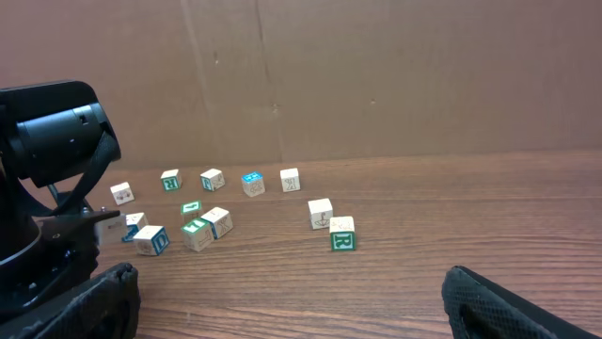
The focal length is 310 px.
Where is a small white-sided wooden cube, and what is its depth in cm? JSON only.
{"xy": [321, 207], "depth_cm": 41.9}
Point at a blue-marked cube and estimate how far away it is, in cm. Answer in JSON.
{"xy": [151, 240], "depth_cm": 40.9}
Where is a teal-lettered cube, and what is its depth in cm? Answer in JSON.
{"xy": [341, 222], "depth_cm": 38.1}
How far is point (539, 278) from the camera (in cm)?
30.3
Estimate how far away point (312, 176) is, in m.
0.58
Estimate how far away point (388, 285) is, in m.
0.32
